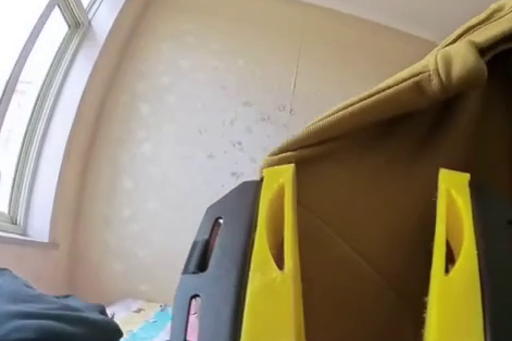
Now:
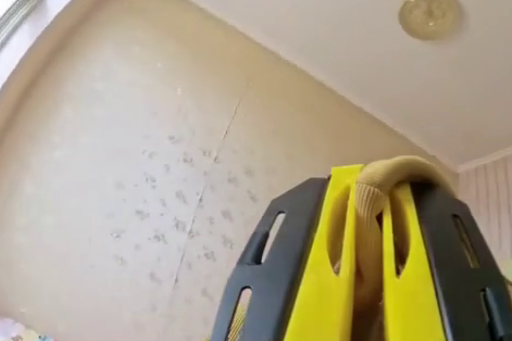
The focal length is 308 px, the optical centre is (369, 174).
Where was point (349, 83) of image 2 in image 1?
[396, 12]
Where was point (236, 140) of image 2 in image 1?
[304, 92]
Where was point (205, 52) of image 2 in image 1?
[252, 22]
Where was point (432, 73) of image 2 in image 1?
out of view
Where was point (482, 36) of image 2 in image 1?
out of view
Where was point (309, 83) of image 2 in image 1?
[358, 23]
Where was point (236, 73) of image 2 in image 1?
[286, 32]
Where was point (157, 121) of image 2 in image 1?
[226, 95]
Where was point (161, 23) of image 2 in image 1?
[201, 10]
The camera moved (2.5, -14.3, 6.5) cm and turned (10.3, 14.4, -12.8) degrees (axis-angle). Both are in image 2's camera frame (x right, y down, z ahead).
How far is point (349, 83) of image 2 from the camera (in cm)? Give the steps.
Same point in image 1: (396, 12)
Lens distortion: too large to triangulate
Depth by eye ~ 290.1 cm
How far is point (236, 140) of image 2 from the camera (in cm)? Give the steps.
Same point in image 1: (304, 92)
Lens distortion: too large to triangulate
Depth by eye ~ 220.1 cm
